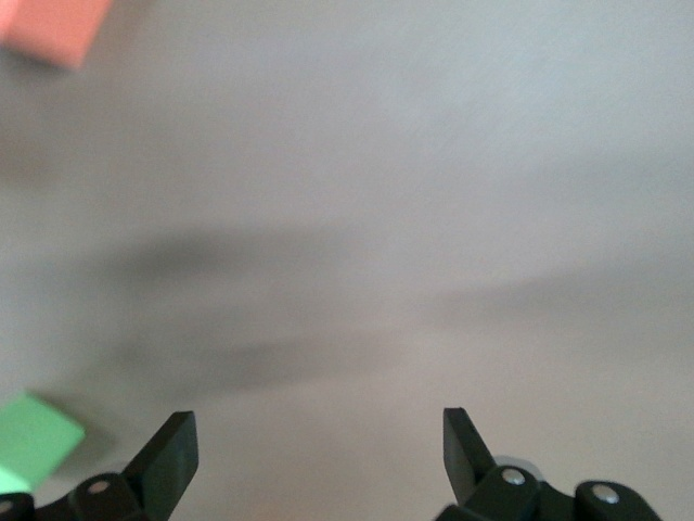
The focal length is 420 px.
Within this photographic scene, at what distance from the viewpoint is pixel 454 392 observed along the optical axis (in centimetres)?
32.6

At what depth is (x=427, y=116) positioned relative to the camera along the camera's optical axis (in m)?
0.280

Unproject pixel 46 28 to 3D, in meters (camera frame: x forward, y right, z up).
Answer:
(0.243, -0.177, 0.136)

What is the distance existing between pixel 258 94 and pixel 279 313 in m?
0.154

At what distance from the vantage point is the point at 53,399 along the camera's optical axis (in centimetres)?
33.6

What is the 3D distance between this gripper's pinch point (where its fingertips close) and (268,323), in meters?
0.161

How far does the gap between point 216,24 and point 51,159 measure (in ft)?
0.488

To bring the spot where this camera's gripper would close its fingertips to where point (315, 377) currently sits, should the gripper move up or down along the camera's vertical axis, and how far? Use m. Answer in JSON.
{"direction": "down", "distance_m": 0.029}

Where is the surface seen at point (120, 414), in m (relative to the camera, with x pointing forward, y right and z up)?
(0.337, -0.185, -0.123)

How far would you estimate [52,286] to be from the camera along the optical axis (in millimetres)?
313

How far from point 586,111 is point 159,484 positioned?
311mm

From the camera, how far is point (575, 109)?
0.277 meters

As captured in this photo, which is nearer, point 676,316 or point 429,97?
point 429,97

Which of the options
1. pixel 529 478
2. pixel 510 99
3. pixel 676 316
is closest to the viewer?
pixel 529 478

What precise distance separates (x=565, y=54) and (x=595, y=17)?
0.027 meters

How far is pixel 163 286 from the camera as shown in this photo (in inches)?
12.24

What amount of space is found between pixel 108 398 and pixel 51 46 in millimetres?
255

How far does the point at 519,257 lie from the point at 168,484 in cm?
25.9

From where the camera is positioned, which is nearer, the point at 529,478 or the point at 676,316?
the point at 529,478

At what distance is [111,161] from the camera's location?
11.44 inches

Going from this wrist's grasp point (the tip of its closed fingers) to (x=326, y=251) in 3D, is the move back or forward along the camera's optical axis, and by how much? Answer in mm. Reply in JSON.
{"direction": "forward", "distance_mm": 139}

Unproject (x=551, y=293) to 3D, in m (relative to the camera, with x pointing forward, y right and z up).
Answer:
(0.307, 0.148, -0.023)

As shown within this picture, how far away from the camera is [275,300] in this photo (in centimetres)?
31.2

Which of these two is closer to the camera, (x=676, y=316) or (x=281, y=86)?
(x=281, y=86)

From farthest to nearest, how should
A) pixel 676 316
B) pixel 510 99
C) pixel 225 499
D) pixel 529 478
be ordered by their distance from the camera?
pixel 225 499 → pixel 676 316 → pixel 510 99 → pixel 529 478

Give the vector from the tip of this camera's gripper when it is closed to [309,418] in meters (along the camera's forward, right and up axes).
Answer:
(0.170, -0.021, -0.065)

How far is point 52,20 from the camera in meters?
0.243
